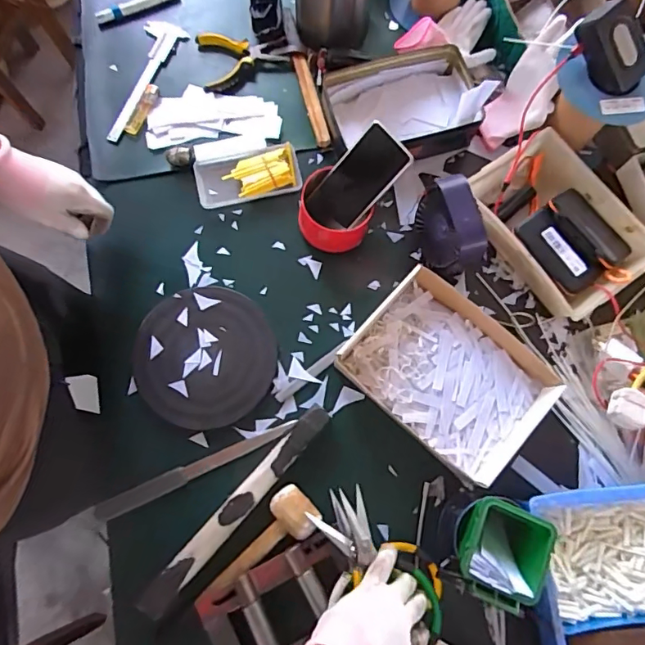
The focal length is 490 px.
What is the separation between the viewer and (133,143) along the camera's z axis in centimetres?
76.8

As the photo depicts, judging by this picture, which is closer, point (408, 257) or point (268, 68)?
point (408, 257)

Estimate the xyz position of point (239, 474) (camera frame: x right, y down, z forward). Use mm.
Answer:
(-111, 203, 654)

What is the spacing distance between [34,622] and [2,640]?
2.091 feet

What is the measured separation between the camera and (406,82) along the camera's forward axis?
77.7 centimetres

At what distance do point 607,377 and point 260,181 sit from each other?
57.0 cm

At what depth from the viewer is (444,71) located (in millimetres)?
778

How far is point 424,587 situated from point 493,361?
290mm

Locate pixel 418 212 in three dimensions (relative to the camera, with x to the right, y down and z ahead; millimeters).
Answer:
(141, -161, 714)

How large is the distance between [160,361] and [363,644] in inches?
16.62

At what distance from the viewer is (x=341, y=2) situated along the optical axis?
0.759 metres

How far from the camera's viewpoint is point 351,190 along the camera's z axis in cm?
120.3

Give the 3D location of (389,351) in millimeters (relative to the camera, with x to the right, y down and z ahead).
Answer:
(90, 39, 661)

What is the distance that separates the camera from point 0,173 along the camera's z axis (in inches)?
20.98

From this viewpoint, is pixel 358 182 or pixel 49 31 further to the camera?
pixel 49 31

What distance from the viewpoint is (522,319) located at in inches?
26.75

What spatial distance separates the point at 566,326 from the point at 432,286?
20.9 cm

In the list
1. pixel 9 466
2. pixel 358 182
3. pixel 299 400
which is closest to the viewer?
pixel 9 466

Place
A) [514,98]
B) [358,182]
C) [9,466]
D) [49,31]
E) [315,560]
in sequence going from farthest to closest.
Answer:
[49,31]
[358,182]
[514,98]
[315,560]
[9,466]

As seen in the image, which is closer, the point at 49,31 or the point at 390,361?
the point at 390,361

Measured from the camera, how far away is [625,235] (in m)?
0.700

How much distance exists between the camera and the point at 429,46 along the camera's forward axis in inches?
29.11

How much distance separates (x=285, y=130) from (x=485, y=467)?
579mm
